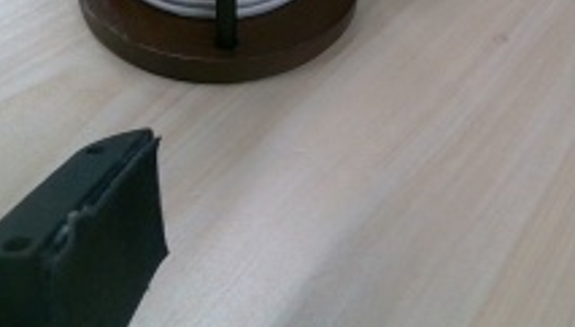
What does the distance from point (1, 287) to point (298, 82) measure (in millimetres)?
148

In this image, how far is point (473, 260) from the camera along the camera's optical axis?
6.59 inches

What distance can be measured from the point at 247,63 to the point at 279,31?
0.018 metres

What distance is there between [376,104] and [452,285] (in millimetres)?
68

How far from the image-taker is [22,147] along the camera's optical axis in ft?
0.600

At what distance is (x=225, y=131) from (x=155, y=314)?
62 mm

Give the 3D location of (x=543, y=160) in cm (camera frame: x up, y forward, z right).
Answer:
(0.1, 19.0, 8.6)

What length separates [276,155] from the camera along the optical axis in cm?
18.6

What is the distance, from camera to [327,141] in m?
0.190

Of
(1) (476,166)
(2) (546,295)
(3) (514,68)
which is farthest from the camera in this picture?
(3) (514,68)

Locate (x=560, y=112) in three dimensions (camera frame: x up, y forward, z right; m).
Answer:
(0.018, 0.203, 0.098)

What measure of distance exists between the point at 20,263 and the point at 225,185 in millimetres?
113

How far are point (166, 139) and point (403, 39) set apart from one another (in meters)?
0.098

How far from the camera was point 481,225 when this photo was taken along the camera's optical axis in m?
0.174

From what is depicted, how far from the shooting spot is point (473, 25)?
22.8 centimetres

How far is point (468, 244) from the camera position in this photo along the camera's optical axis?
17.0 centimetres

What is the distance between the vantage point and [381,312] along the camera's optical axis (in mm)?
157

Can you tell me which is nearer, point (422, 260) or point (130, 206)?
point (130, 206)

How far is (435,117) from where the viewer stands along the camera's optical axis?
198 millimetres

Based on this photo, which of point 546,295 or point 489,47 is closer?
point 546,295

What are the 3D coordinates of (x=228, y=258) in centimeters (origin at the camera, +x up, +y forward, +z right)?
(-2.6, 16.5, -1.6)

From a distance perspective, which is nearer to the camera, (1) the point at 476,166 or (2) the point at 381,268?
(2) the point at 381,268

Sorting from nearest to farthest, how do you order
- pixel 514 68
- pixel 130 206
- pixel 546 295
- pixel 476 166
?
1. pixel 130 206
2. pixel 546 295
3. pixel 476 166
4. pixel 514 68
